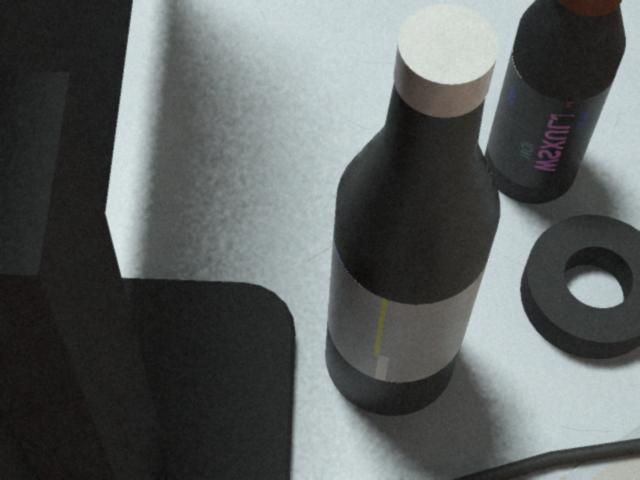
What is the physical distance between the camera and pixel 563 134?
555 mm

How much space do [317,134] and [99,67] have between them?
163 mm

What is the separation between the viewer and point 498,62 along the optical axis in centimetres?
65.0

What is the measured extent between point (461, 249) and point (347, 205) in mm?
43

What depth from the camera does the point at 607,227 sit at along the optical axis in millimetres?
581

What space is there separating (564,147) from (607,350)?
0.095 m

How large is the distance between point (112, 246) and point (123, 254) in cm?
22.1

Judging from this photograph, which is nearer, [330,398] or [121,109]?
[330,398]

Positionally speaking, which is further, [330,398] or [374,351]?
[330,398]

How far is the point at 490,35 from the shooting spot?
1.205ft

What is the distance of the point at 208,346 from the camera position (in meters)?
0.556

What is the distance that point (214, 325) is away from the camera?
1.842 feet

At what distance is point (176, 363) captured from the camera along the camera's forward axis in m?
0.552

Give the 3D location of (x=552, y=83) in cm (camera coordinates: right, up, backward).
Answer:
(9.9, 6.7, -52.4)

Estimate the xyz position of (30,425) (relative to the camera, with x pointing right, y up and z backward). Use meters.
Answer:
(-0.083, -0.053, -0.354)

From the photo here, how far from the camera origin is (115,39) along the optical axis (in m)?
0.524

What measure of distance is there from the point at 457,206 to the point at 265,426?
0.170 metres

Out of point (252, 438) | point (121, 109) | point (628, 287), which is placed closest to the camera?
point (252, 438)

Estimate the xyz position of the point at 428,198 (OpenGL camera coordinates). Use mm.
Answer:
(36, 14, -409)

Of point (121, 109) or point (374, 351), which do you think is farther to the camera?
point (121, 109)

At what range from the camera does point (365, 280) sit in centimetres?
45.0

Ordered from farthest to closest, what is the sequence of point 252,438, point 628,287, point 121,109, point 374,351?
point 121,109 > point 628,287 > point 252,438 > point 374,351

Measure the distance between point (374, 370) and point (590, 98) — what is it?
15.1 centimetres
